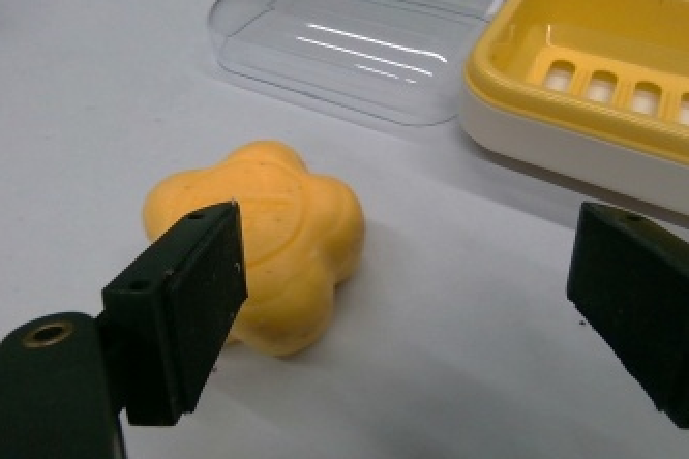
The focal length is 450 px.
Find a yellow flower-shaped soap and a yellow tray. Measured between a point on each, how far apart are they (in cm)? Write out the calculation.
Yellow flower-shaped soap: at (303, 224), depth ~ 11.8 cm
Yellow tray: at (658, 71), depth ~ 18.7 cm
Gap in the image plane ~ 15.2 cm
Depth gap = 18.7 - 11.8 = 6.9 cm
Straight-line distance = sqrt(gap in the image plane**2 + depth gap**2) = sqrt(15.2**2 + 6.9**2) = 16.7 cm
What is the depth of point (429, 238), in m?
0.154
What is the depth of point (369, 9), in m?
0.248
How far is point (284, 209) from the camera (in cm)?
11.9
